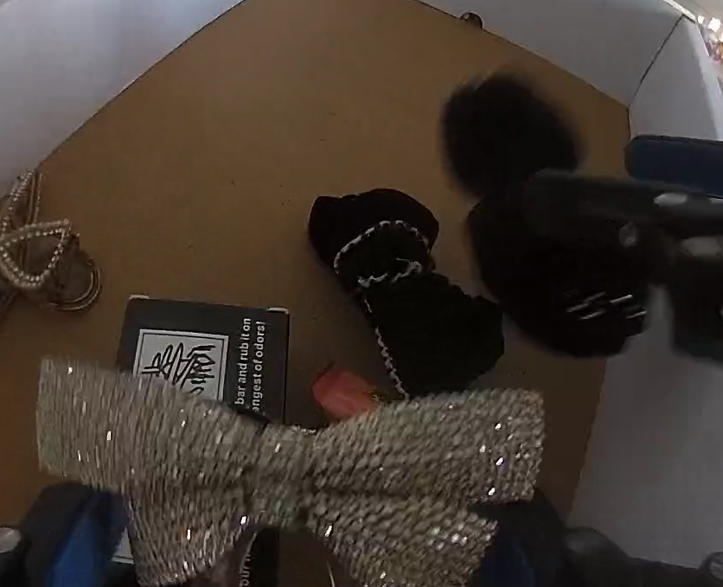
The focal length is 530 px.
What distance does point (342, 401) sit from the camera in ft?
0.557

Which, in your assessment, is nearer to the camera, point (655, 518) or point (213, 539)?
point (213, 539)

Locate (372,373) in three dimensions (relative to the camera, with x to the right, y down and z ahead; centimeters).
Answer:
(0.5, 3.2, 21.3)

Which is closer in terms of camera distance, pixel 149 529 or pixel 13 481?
pixel 149 529

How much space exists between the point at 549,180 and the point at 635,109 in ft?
0.937

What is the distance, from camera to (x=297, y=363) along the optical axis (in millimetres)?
209

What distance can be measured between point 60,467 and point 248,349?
0.089 metres

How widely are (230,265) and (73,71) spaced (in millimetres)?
126

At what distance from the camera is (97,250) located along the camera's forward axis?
0.700 ft

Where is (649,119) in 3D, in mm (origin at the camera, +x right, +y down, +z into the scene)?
(203, -118, 316)

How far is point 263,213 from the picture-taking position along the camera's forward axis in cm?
24.3

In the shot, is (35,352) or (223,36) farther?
(223,36)

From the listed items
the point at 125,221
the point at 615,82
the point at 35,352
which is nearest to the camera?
the point at 35,352

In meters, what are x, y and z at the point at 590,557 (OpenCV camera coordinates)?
(0.037, 0.041, 0.071)

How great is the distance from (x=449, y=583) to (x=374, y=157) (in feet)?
0.762

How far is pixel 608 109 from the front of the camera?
359 millimetres

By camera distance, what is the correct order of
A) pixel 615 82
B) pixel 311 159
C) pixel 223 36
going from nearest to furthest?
1. pixel 311 159
2. pixel 223 36
3. pixel 615 82

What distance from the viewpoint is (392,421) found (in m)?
0.083

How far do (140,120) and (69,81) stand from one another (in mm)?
48

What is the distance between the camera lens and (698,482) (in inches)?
5.26

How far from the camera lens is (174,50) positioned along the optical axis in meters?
0.289

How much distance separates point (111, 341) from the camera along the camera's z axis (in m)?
0.195

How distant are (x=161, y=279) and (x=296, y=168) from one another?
0.090 m
